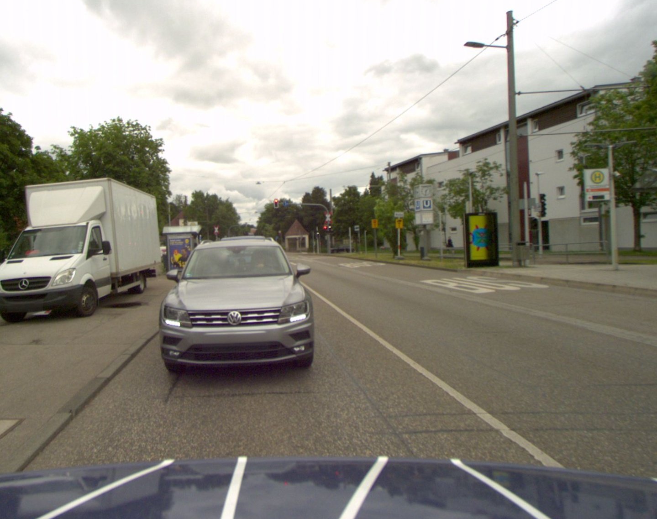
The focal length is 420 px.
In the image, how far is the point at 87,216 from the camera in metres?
9.20

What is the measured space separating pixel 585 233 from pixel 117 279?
107 feet

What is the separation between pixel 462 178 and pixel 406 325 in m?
35.1

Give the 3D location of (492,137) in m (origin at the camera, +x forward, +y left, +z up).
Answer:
(40.35, -13.77, 10.79)

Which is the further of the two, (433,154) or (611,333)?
(433,154)

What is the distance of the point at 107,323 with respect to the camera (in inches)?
333

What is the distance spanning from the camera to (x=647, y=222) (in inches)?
1186

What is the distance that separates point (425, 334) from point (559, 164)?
31.8 m

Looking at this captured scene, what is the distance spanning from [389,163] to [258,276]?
47.7 m

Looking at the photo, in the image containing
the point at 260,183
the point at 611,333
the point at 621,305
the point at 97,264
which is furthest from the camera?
the point at 260,183

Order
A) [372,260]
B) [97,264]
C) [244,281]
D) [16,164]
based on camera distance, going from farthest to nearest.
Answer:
1. [372,260]
2. [16,164]
3. [97,264]
4. [244,281]

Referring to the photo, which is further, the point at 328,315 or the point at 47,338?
the point at 328,315

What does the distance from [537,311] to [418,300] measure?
2747 millimetres

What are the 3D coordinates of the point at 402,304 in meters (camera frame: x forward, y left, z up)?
(11.25, -1.72, -1.14)

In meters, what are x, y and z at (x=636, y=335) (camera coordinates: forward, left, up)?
(7.99, -4.80, -1.22)

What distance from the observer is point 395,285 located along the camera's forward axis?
52.6ft

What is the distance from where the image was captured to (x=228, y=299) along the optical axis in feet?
16.3

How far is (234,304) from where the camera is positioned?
465 cm

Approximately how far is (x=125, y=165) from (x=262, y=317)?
45.5 metres

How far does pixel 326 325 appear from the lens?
8500mm

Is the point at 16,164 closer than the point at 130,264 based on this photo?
No

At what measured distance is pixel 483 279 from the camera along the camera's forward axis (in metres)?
16.6

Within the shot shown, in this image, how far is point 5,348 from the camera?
6.10 meters
